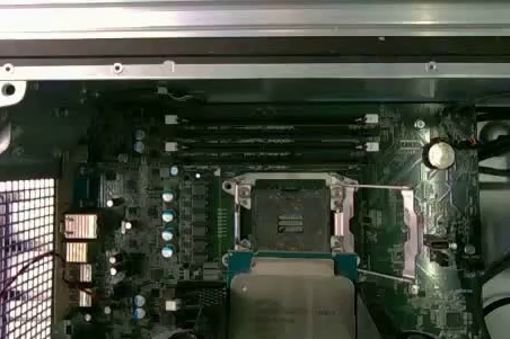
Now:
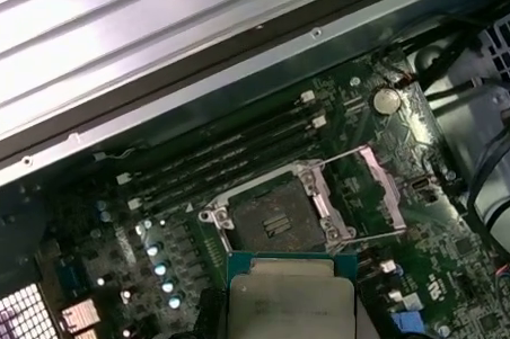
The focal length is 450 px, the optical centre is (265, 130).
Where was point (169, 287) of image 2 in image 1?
[168, 236]
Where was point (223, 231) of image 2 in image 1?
[239, 207]
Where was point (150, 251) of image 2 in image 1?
[165, 196]
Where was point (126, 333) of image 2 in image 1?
[112, 260]
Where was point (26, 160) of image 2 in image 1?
[117, 66]
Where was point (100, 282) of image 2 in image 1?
[109, 203]
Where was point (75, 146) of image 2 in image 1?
[164, 74]
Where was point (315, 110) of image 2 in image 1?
[371, 135]
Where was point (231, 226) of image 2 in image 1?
[248, 206]
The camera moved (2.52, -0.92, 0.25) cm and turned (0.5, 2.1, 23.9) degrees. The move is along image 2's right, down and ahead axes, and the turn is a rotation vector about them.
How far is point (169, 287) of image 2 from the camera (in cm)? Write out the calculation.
In image 1: (168, 236)
Lens distortion: small
Corrected for the turn = (168, 236) rotated by (-0.5, -2.1, -23.9) degrees = (204, 275)
Disparity in x = 204 - 169 = 35 px
Pixels from centre = 204 - 265 = -61 px
Depth = (focal length × move right - pixels from centre × move ahead) / disparity = (450 × 2.52 - (-61) × 0.25) / 35 = (1134 - (-15.25)) / 35 = 1149.25 / 35 = 32.8 cm
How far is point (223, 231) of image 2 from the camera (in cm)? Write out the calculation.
In image 1: (239, 207)
Lens distortion: small
Corrected for the turn = (239, 207) rotated by (-0.5, -2.1, -23.9) degrees = (257, 218)
Disparity in x = 257 - 223 = 34 px
Pixels from centre = 257 - 265 = -8 px
Depth = (focal length × move right - pixels from centre × move ahead) / disparity = (450 × 2.52 - (-8) × 0.25) / 34 = (1134 - (-2)) / 34 = 1136 / 34 = 33.4 cm
